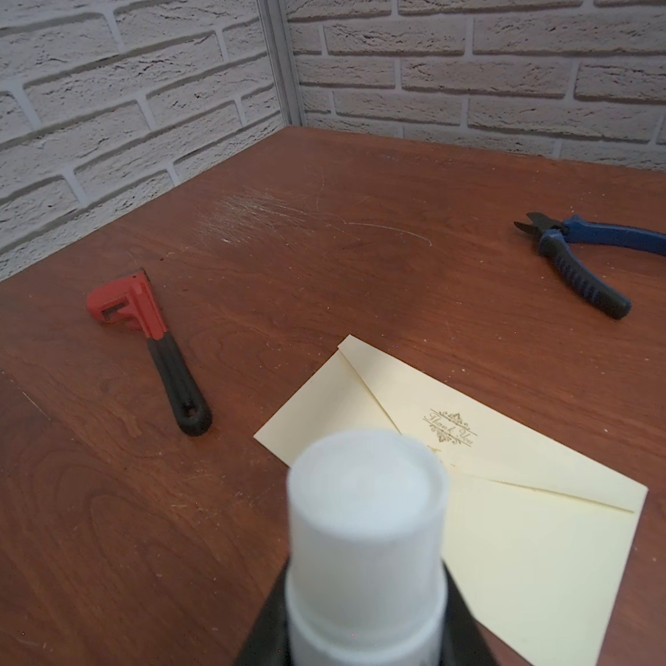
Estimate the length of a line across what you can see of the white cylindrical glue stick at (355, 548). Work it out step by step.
Real size ≈ 2.3 cm
Edges: (291, 547), (440, 550)
Size in pixels = √((440 - 291)² + (550 - 547)²) = 149 px
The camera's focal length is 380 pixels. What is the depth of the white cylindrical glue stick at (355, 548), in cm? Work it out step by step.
Depth = focal length · real size / size in pixels = 380 · 2.3 / 149 = 5.9 cm
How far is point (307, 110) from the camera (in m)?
0.78
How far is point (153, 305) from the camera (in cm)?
36.9
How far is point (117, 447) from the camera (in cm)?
28.3
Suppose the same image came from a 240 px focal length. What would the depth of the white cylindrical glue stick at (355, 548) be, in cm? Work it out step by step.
Depth = focal length · real size / size in pixels = 240 · 2.3 / 149 = 3.7 cm
